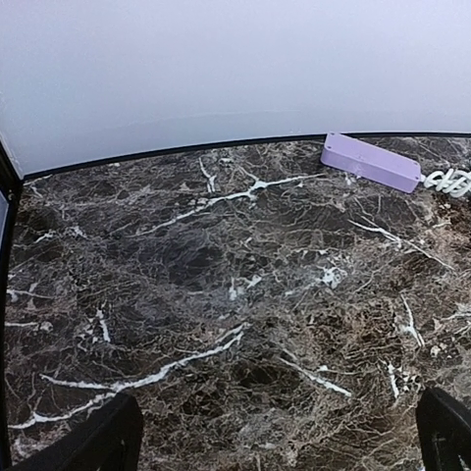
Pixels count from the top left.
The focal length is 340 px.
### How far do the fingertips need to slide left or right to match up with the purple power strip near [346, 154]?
Maybe 4.2 in right.

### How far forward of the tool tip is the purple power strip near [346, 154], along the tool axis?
Roughly 16.9 in ahead of the tips.

